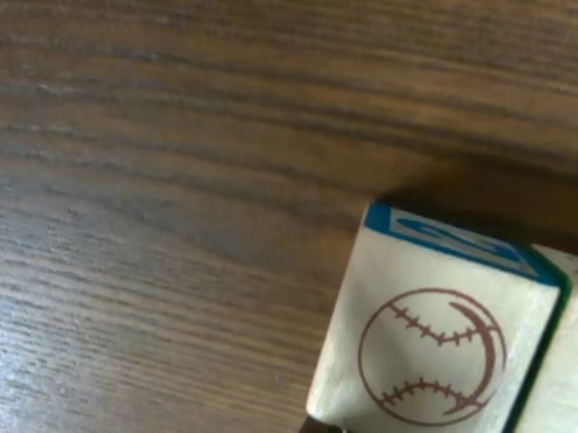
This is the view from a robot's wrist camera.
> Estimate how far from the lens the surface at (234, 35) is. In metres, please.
0.103
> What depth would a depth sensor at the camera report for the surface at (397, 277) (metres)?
0.072
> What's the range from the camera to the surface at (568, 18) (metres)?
0.091
